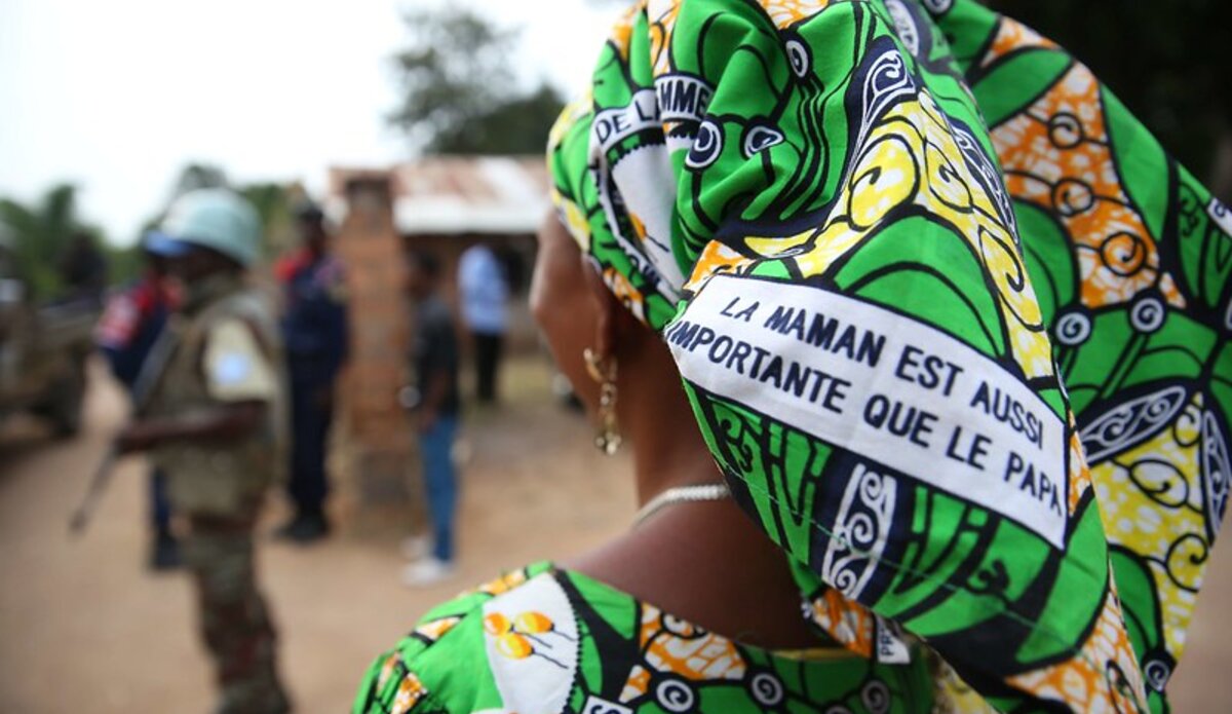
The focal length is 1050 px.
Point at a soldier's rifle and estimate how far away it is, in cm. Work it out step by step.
Position in the image: (138, 408)
Edges: (74, 534), (172, 320)
Size in pixels = √((172 - 74)² + (534 - 320)²) = 235 px
Physical size ≈ 78.4 cm
Depth = focal length · physical size / size in pixels = 1050 · 78.4 / 235 = 350.3 cm
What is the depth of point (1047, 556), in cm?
105.7
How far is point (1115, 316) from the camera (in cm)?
138.8
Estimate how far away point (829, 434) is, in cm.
109.3
